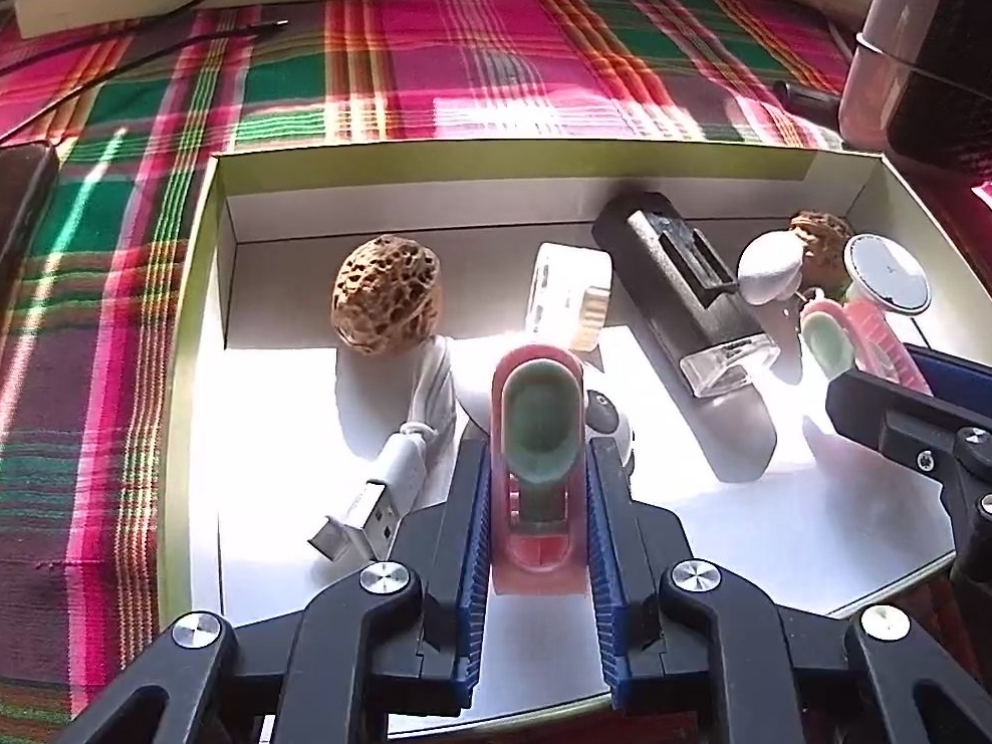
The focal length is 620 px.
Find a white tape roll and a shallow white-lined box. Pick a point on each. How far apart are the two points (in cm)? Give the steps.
White tape roll: pixel (572, 291), depth ~ 15.5 cm
Shallow white-lined box: pixel (198, 321), depth ~ 13.2 cm
Gap across the image ~ 9.0 cm
Depth gap = 15.5 - 13.2 = 2.3 cm
Distance = sqrt(gap across the image**2 + depth gap**2) = sqrt(9.0**2 + 2.3**2) = 9.3 cm
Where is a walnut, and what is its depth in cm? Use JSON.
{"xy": [387, 296], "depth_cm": 14.5}
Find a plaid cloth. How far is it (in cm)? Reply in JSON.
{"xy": [537, 60], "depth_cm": 28.2}
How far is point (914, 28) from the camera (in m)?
0.22
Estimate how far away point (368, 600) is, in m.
0.07
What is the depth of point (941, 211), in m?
0.27
